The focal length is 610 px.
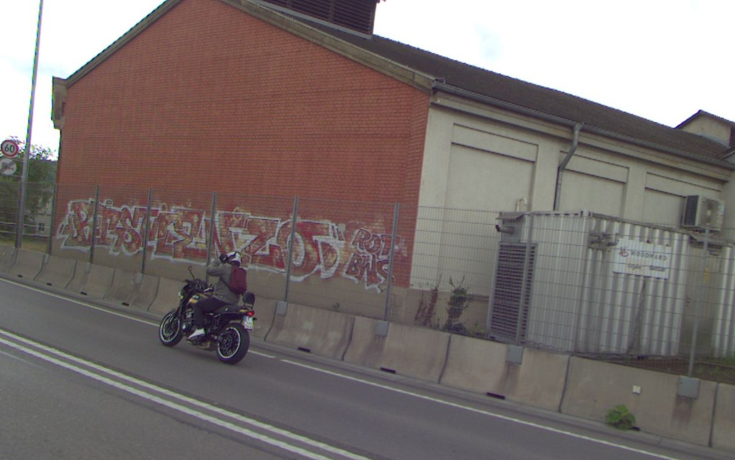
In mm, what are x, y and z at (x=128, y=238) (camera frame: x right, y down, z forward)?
(-7364, 285, 19119)

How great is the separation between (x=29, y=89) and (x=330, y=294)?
14952 mm

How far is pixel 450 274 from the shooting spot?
1357 centimetres

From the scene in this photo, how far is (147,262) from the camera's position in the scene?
1843cm

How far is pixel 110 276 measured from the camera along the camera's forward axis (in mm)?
16278

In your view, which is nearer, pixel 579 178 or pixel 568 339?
pixel 568 339

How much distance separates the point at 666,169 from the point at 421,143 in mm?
7727

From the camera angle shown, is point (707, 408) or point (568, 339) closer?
point (707, 408)

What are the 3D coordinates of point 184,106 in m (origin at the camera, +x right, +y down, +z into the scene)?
(-5.30, -3.42, 18.20)

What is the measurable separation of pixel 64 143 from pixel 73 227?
2.92m

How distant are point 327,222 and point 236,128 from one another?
4116 mm

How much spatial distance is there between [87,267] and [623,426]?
14.3 m

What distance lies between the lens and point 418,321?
1304 cm

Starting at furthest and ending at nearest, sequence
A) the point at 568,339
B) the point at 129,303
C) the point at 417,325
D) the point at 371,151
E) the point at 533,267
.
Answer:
the point at 129,303, the point at 371,151, the point at 417,325, the point at 533,267, the point at 568,339

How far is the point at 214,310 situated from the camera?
372 inches

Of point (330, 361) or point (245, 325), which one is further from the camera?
point (330, 361)

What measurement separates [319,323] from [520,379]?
412 centimetres

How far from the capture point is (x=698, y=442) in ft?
25.6

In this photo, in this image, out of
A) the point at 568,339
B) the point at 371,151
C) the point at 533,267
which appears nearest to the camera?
the point at 568,339

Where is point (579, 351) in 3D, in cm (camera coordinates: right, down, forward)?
(375, 206, 1047)

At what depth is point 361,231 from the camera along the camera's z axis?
1420 cm

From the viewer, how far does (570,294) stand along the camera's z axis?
420 inches

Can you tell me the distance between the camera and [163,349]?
383 inches
